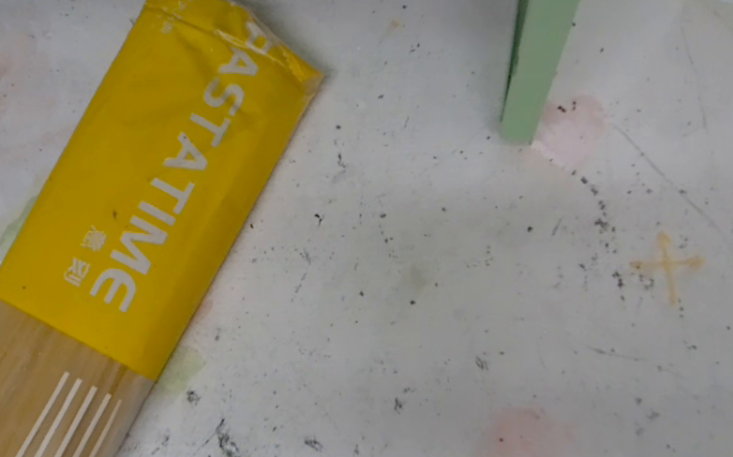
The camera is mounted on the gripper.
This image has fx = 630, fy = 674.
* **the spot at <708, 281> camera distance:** 24.8 centimeters
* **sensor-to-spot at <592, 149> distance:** 26.8 centimeters
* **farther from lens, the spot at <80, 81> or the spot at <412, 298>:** the spot at <80, 81>
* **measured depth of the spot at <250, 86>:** 25.9 centimeters
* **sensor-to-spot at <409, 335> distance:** 24.8 centimeters
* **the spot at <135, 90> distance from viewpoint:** 25.6 centimeters
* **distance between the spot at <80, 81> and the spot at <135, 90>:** 5.8 centimeters
